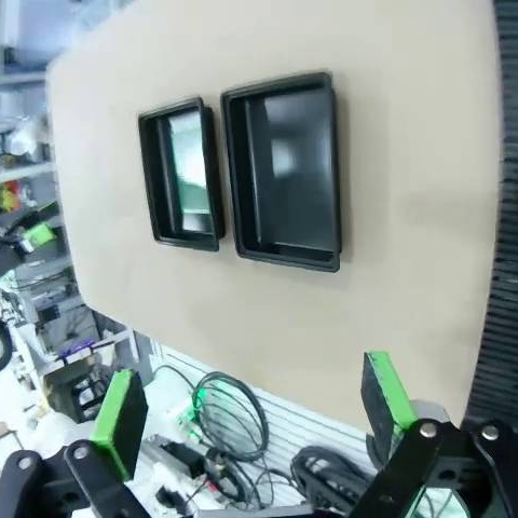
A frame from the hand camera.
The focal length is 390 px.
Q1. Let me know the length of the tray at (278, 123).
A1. about 18.9 cm

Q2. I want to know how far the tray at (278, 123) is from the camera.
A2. about 39.6 cm

